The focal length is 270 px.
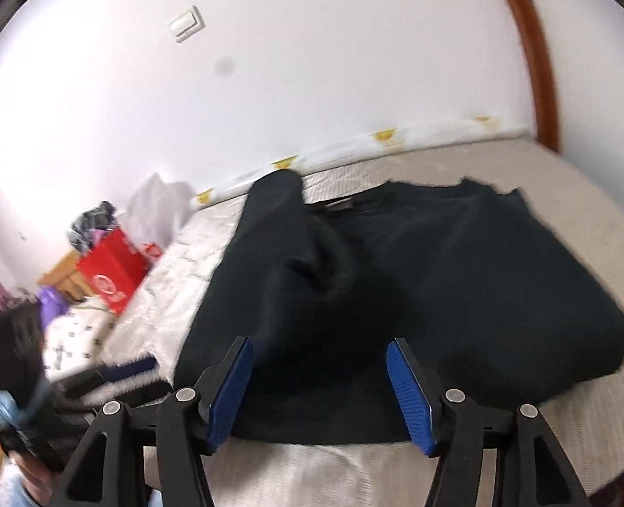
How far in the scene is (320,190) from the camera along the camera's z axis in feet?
1.660

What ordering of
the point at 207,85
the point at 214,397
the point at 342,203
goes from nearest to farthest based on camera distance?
the point at 214,397 < the point at 342,203 < the point at 207,85

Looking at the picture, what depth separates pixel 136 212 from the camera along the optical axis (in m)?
0.643

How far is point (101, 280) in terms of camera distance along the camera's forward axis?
0.672 m

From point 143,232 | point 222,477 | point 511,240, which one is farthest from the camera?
point 143,232

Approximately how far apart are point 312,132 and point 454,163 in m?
0.334

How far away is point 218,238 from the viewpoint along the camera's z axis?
47.2 centimetres

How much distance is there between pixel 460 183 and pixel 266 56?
522 millimetres

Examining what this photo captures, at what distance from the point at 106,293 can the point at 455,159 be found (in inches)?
40.73

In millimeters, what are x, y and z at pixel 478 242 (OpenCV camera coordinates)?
(130, -11, 183)

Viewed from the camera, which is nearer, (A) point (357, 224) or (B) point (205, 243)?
(A) point (357, 224)

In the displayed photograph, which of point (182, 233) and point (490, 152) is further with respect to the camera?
point (182, 233)

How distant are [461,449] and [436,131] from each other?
1.989 feet

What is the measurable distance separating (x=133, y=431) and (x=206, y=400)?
2.7 cm

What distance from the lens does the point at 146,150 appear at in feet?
2.222

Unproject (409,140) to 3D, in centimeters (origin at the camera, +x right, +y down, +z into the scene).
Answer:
(20.6, -24.8, 52.2)

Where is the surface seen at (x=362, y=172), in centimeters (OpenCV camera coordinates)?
(9.7, -16.0, 51.0)

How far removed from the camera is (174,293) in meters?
0.357

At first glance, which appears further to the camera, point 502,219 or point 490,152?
point 490,152

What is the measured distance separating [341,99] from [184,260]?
47.9cm

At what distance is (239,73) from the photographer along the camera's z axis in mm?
540

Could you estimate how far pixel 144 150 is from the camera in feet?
2.225

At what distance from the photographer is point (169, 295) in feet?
1.175
